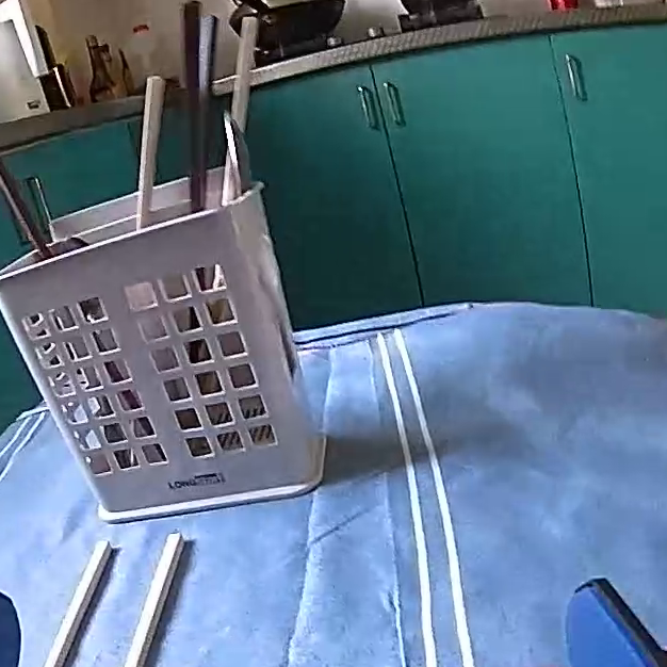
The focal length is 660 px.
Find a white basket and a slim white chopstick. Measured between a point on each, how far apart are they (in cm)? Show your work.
White basket: at (156, 340), depth ≈ 31.5 cm
Slim white chopstick: at (72, 623), depth ≈ 29.0 cm
Gap across the image ≈ 14.2 cm
Depth gap = 31.5 - 29.0 = 2.5 cm
Straight-line distance = √(gap across the image² + depth gap²) = √(14.2² + 2.5²) = 14.4 cm
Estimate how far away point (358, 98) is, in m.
1.405
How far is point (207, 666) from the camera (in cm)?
25.5
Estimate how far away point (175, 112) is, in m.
1.369
